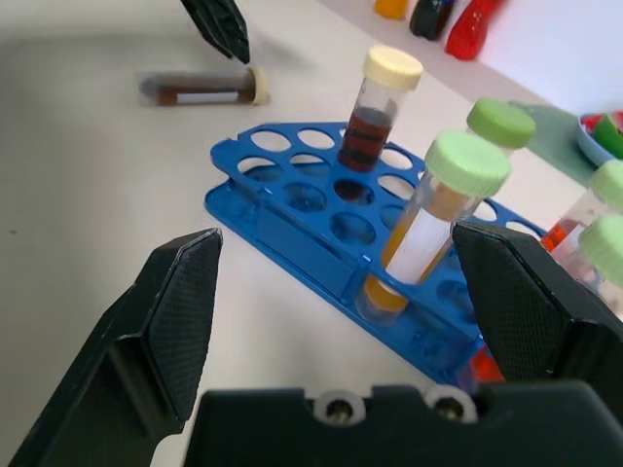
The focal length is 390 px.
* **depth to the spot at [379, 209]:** 242 mm.
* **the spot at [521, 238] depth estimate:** 80 mm.
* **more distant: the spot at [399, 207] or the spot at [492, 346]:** The spot at [399, 207].
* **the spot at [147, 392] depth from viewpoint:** 65 mm.
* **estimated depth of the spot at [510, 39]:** 618 mm.
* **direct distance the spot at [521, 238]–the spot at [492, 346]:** 24 mm.
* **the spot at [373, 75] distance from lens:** 218 mm.
